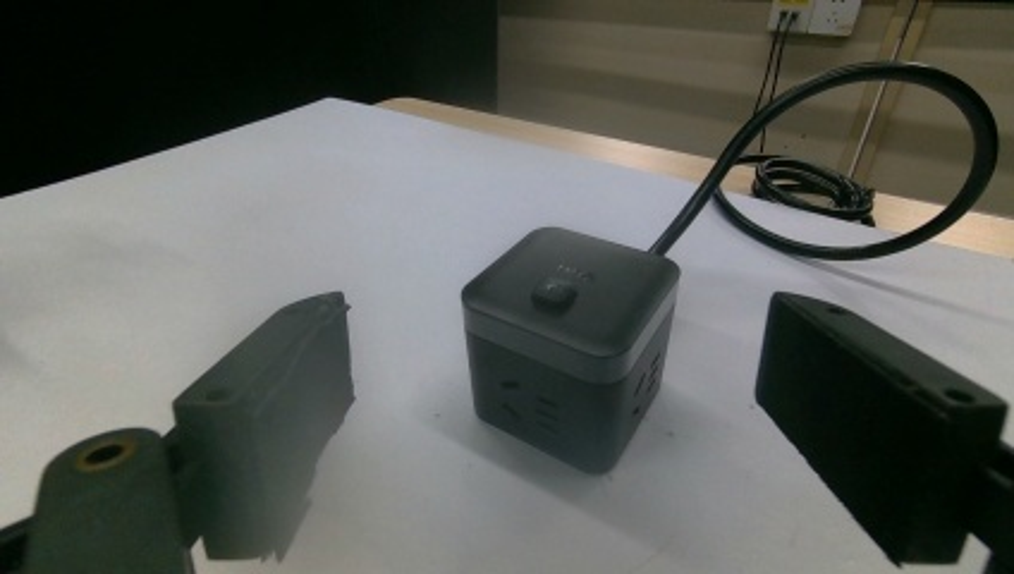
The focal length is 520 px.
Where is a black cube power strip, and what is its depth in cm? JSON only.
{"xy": [572, 345], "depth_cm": 15.1}
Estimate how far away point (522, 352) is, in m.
0.16
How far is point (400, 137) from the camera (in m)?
0.46
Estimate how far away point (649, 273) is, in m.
0.17
